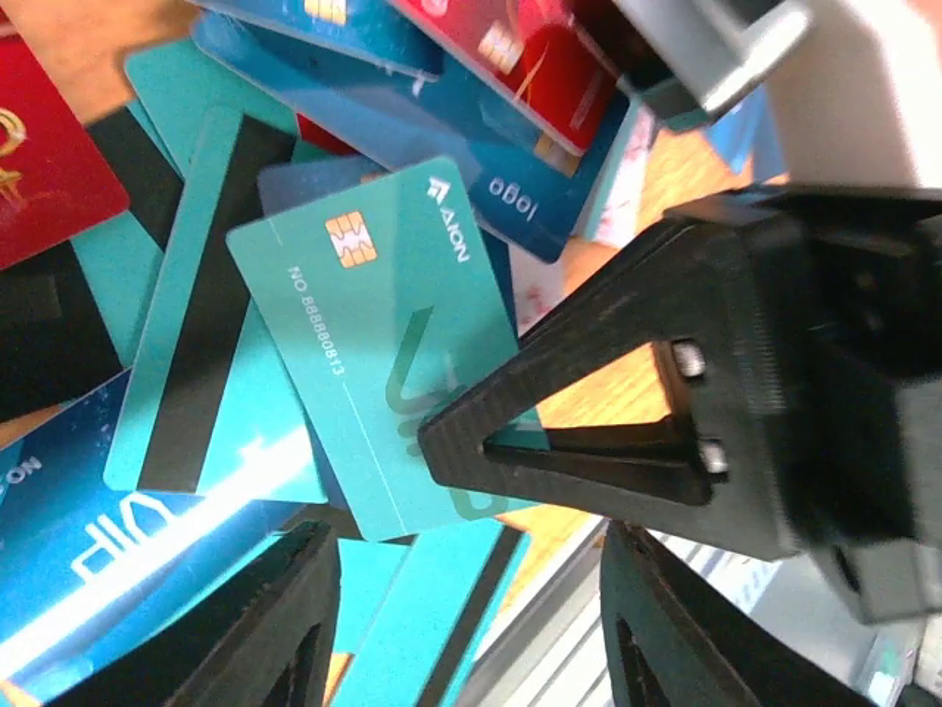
Question: How far left/right must the TCP travel to sit in line with the teal credit card located at <371, 280>?
Options: left: 2.2 centimeters | right: 2.2 centimeters
Answer: left: 2.2 centimeters

Question: Is it an upward or downward move in the gripper's image to point at the teal credit card located at <371, 280>?
Options: up | down
Answer: up

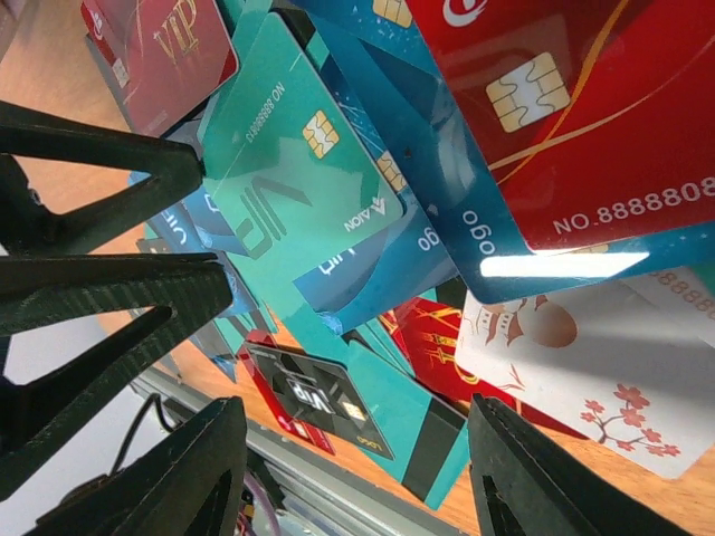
Question: How far left/right must the TCP travel to sit in line with the teal credit card located at <294, 181>?
Answer: Left: 1.8 centimeters

Question: Is it an upward or downward move in the gripper's image to point at the teal credit card located at <294, 181>?
Options: down | up
Answer: up

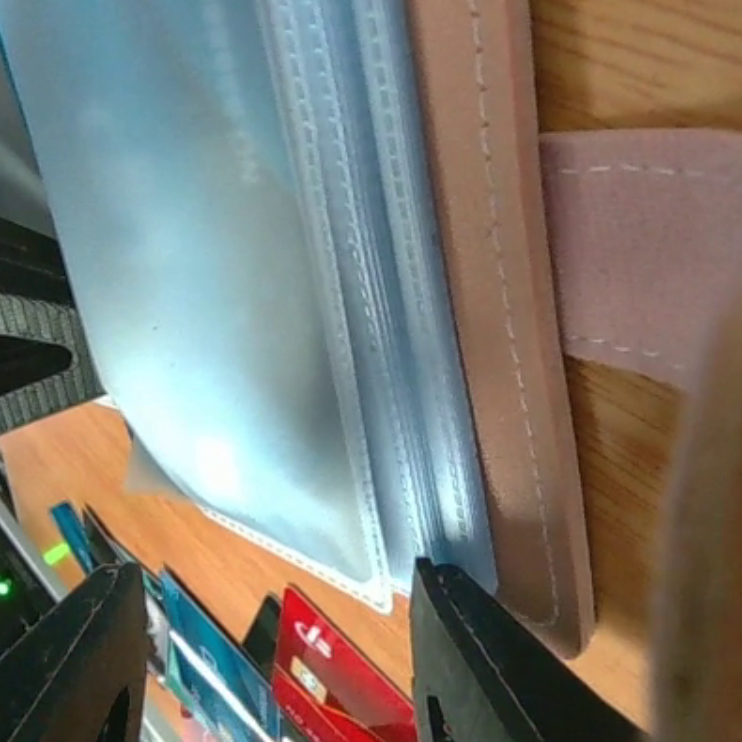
Question: How far left/right must the TCP travel to sit in line with the card located at <335, 694>?
Answer: Right: 1.3 centimeters

Question: Is it an upward or downward move in the gripper's image to point at the card located at <335, 694>?
Options: up | down
Answer: down

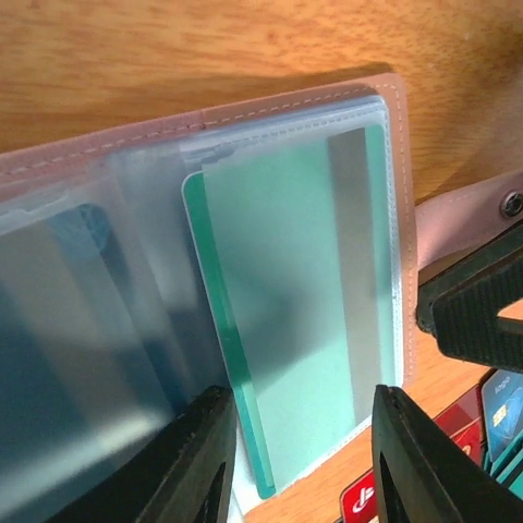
Question: How far left/right must the TCP travel to sit in line with the teal VIP card located at <291, 222>?
Answer: Left: 0.3 centimeters

Question: Is it an upward or downward move in the gripper's image to point at the teal VIP card located at <291, 222>?
Options: down | up
Answer: up

